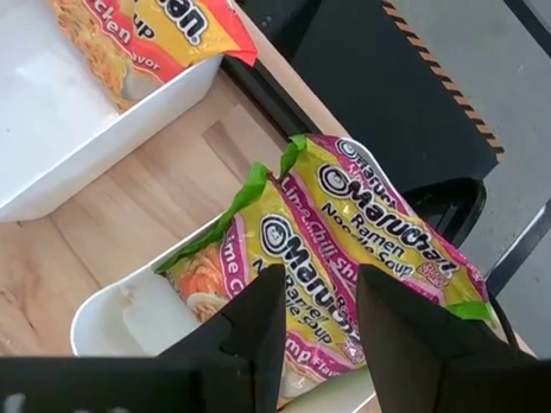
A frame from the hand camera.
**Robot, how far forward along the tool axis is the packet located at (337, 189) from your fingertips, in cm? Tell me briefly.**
10.5 cm along the approach axis.

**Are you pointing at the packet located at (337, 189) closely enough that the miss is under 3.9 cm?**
Yes.

